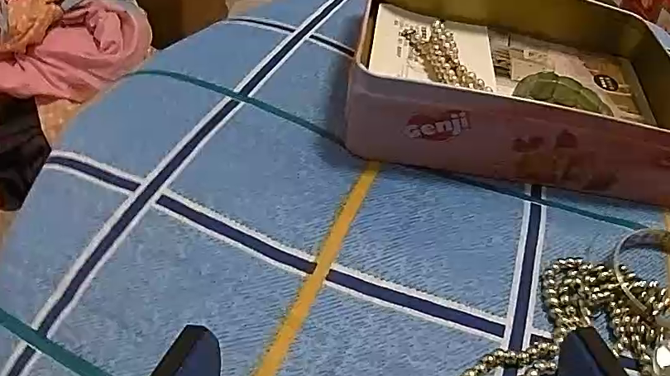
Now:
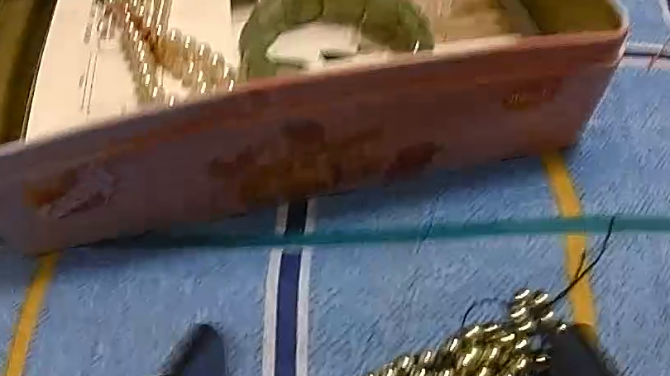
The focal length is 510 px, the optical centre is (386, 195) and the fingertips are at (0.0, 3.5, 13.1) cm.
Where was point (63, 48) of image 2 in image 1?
[384, 52]
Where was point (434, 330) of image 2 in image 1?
[605, 260]
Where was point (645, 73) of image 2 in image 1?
out of view
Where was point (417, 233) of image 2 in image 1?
[598, 218]
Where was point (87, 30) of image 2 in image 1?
[397, 48]
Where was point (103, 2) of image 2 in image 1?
[408, 37]
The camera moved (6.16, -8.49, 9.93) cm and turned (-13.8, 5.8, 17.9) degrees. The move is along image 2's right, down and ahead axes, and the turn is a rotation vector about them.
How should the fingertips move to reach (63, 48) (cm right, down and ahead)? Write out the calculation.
In image 1: (384, 52)
Lens distortion: too large to triangulate
Estimated depth: about 16.6 cm
Right of the camera: about -12.8 cm
Down from the camera: about -5.8 cm
From the fingertips = (right, down, depth) - fingertips = (-12.8, -5.8, 16.6) - (0.0, 3.5, 13.1) = (-12.8, -9.3, 3.5) cm
Between the fingers? no
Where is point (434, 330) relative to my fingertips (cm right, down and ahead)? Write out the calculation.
In image 1: (605, 260)
Lens distortion: large, but it has little effect on this depth
With the camera's turn undone = (605, 260) rotated by (13.8, -5.8, -17.9) degrees = (539, 77)
Parallax in y = 77 - 330 = -253 px
Pixels from centre = 77 - 195 = -118 px
Depth = (focal length * move down - pixels from centre * move ahead) / parallax = (510 * (-8.49) - (-118) * 9.93) / (-253) = (-4329.9 - (-1171.74)) / (-253) = -3158.16 / (-253) = 12.5 cm
Right of the camera = (x - centre x) * depth / focal length = (434 - 386) * 12.5 / 510 = 1.2 cm
Down from the camera = (y - centre y) * depth / focal length = (330 - 195) * 12.5 / 510 = 3.3 cm
From the fingertips = (right, down, depth) - fingertips = (1.2, 3.3, 12.5) - (0.0, 3.5, 13.1) = (1.2, -0.2, -0.6) cm
Between the fingers? yes
